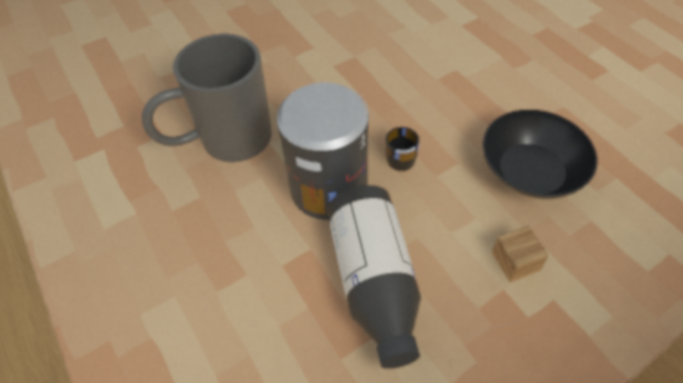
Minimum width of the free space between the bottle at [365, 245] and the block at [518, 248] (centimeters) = 7.7
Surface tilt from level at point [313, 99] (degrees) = 0
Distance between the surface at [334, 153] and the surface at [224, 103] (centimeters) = 12.0
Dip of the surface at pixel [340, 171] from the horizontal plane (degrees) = 90
